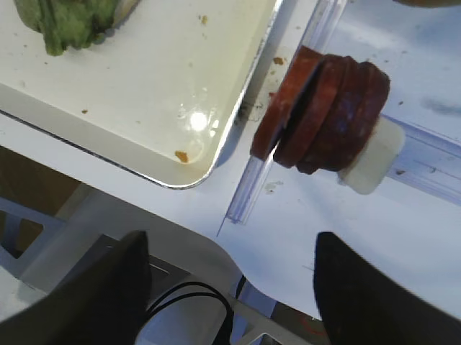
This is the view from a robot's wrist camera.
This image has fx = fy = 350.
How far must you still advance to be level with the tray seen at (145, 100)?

approx. 14.4 cm

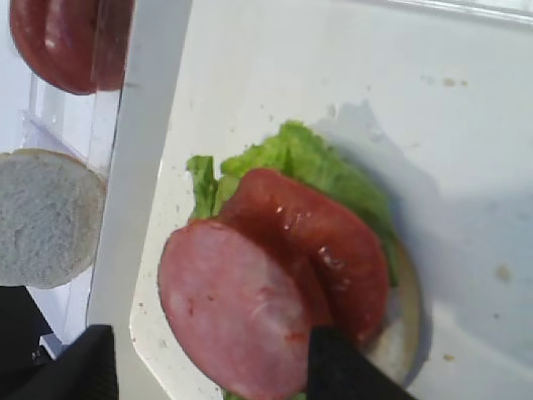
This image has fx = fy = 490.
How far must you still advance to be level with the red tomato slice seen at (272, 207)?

approx. 4.0 cm

